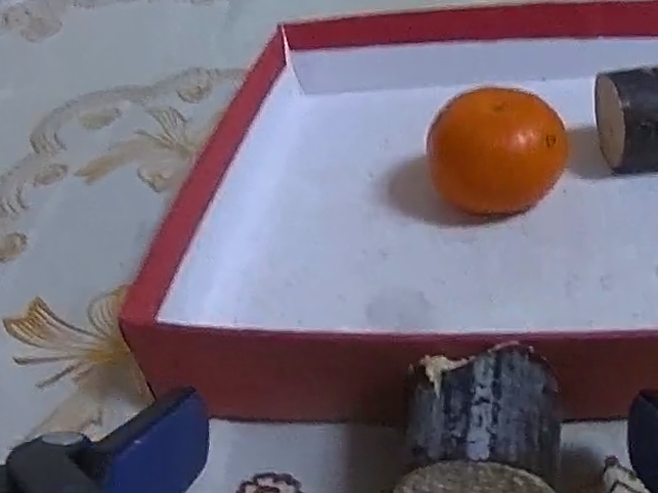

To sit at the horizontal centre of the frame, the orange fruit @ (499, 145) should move left.
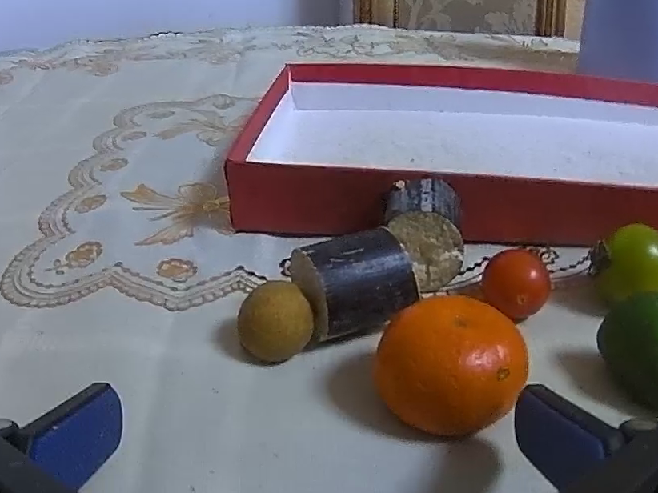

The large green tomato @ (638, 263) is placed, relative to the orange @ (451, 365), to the right in this shot.
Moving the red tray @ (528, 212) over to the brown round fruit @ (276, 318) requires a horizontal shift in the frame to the left.
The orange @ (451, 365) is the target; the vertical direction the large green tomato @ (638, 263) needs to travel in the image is down.
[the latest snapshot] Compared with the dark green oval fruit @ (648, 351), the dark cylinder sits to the left in the photo.
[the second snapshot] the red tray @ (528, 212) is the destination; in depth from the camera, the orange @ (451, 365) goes farther
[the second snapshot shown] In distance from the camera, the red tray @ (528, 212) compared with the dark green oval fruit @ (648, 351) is farther.
